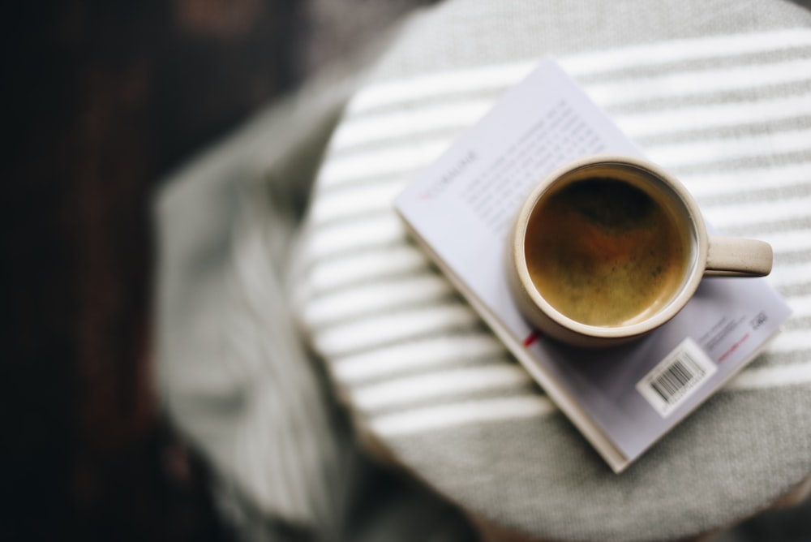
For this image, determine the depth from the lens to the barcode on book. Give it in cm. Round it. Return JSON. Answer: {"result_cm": 38}
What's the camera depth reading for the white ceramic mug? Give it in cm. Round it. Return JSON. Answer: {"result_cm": 38}
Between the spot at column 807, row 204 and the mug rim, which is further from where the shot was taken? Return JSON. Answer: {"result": "spot at column 807, row 204"}
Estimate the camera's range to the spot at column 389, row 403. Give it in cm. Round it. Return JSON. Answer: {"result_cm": 42}
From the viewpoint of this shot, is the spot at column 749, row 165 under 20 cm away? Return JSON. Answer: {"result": false}
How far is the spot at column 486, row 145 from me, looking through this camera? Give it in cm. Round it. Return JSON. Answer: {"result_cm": 40}
